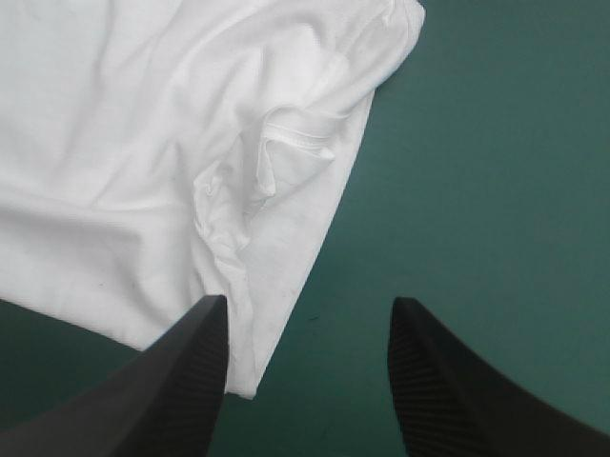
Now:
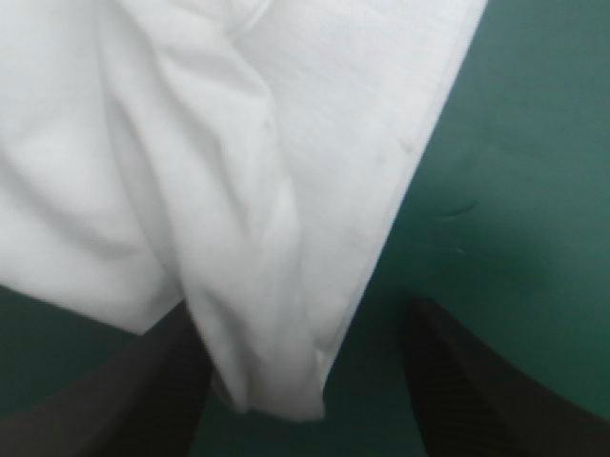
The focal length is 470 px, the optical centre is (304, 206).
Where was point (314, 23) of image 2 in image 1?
[259, 245]
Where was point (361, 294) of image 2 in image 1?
[269, 354]
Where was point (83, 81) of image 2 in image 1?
[168, 259]
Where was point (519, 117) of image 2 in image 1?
[332, 285]
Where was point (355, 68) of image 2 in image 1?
[273, 262]
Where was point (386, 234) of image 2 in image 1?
[281, 328]
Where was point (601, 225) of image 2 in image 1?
[362, 328]
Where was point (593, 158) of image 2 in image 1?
[358, 302]
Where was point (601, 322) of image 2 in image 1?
[364, 370]
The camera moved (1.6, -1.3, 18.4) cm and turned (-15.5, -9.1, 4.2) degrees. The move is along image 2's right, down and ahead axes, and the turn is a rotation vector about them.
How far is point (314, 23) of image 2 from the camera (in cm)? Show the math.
Match in image 1: (259, 245)
Lens distortion: small
Corrected for the turn = (259, 245) rotated by (15.5, 9.1, -4.2) degrees = (332, 117)
Parallax in y = 117 - 23 = 94 px
Pixels from centre = 117 - 206 = -89 px
Depth = (focal length * move down - pixels from centre * move ahead) / parallax = (470 * (-1.3) - (-89) * 18.4) / 94 = (-611 - (-1637.6)) / 94 = 1026.6 / 94 = 10.9 cm
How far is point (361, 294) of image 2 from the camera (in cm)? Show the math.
Match in image 1: (269, 354)
Lens distortion: small
Corrected for the turn = (269, 354) rotated by (15.5, 9.1, -4.2) degrees = (350, 222)
Parallax in y = 222 - 294 = -72 px
Pixels from centre = 222 - 206 = 16 px
Depth = (focal length * move down - pixels from centre * move ahead) / parallax = (470 * (-1.3) - 16 * 18.4) / (-72) = (-611 - 294.4) / (-72) = -905.4 / (-72) = 12.6 cm
